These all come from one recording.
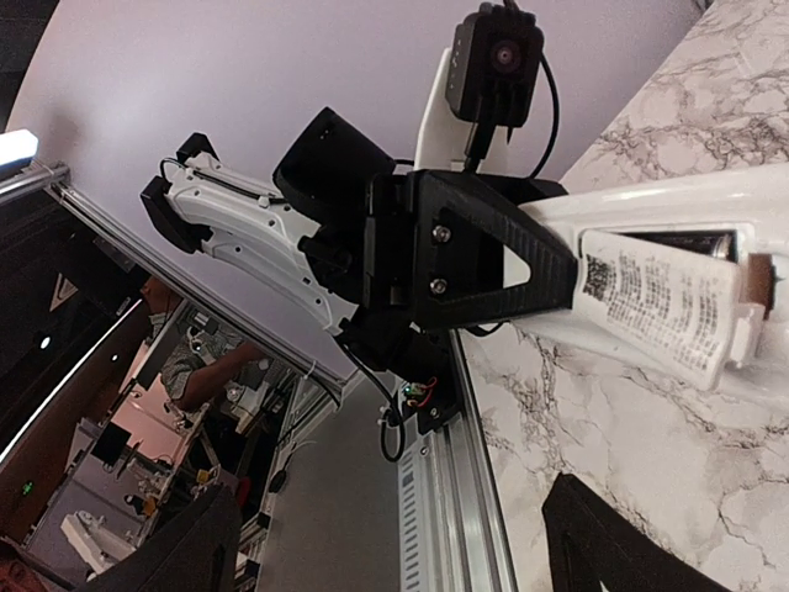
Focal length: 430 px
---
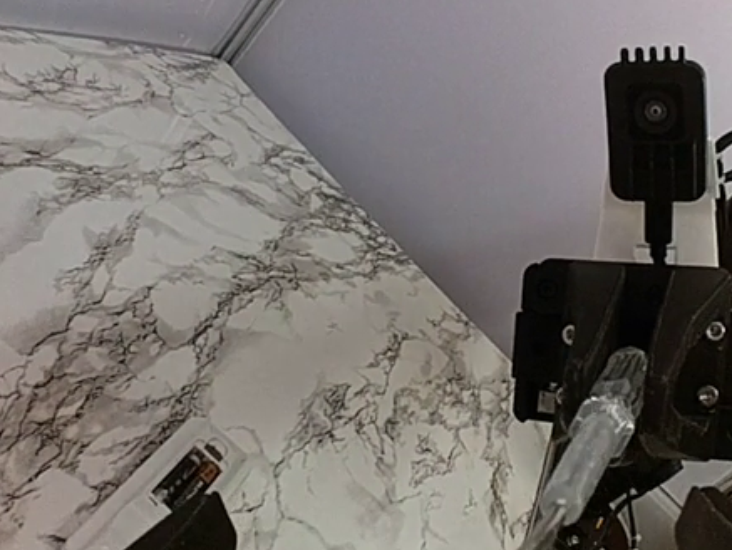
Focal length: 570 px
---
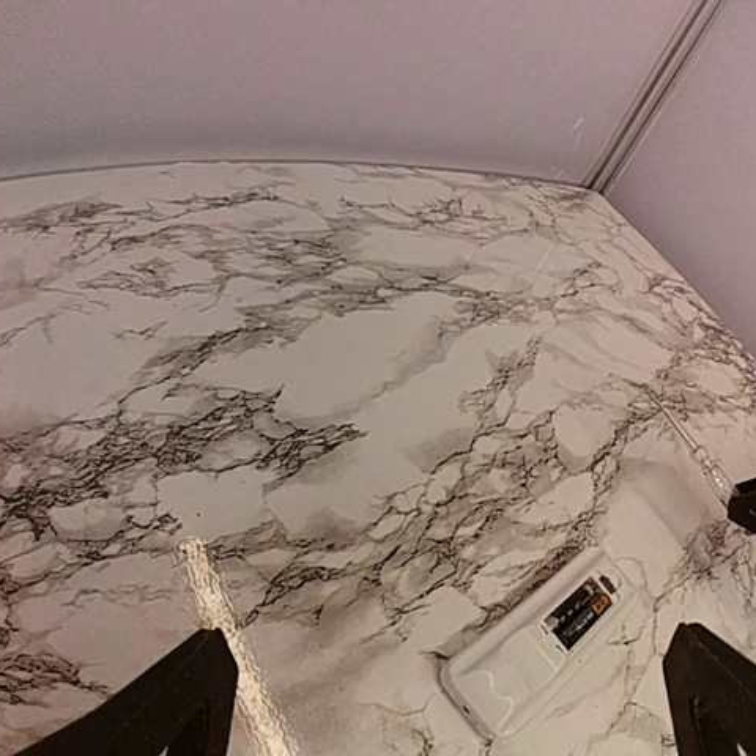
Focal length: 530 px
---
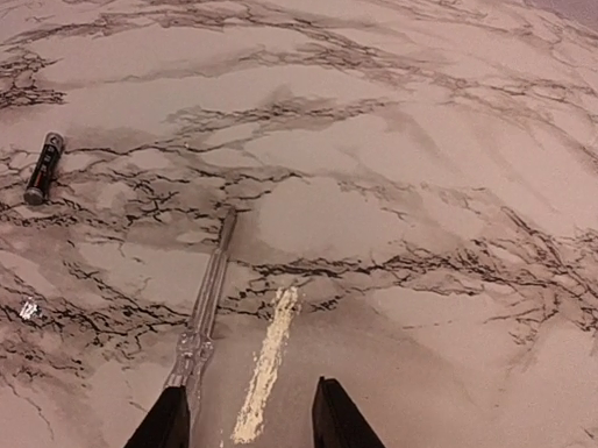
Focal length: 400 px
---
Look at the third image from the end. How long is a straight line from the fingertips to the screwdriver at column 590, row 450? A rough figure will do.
I'd put it at 1 inch.
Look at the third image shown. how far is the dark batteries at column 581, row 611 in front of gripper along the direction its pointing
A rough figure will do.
5 inches or so.
